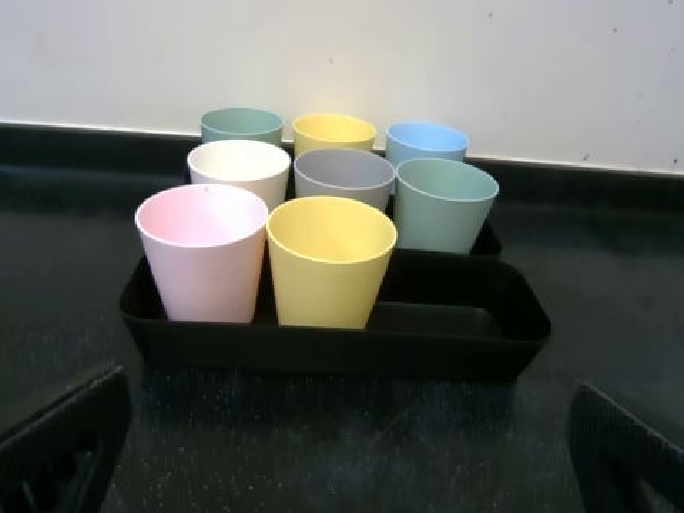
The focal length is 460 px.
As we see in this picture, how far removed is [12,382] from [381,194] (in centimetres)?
26.0

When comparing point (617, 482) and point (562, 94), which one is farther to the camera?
point (562, 94)

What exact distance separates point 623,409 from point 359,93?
42.4 cm

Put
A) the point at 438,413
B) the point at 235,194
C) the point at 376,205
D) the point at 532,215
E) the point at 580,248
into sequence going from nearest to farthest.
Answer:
1. the point at 438,413
2. the point at 235,194
3. the point at 376,205
4. the point at 580,248
5. the point at 532,215

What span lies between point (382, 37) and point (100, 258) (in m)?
0.32

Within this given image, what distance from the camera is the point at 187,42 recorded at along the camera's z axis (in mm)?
431

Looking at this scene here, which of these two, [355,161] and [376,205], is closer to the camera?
[376,205]

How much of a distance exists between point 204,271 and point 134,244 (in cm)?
16.9

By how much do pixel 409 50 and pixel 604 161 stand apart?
0.815 feet

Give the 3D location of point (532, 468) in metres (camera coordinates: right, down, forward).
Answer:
(0.102, 0.113, 0.249)

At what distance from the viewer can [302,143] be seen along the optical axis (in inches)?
15.80

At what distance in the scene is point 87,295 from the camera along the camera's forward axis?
329 mm

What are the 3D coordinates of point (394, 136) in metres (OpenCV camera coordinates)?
(0.048, -0.113, 0.436)

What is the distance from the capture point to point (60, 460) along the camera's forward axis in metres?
0.08

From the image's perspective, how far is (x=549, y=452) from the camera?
25.8 cm

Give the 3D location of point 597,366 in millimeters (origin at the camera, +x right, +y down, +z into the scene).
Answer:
(175, 76, 321)

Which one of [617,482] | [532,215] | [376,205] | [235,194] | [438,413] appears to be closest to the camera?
[617,482]

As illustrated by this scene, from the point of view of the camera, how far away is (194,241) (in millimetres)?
303

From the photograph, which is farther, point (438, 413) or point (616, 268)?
point (616, 268)

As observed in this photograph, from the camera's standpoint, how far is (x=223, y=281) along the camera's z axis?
262 millimetres

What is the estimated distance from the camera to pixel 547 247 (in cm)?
45.6

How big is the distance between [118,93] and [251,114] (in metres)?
0.14

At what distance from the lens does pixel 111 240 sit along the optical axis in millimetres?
389
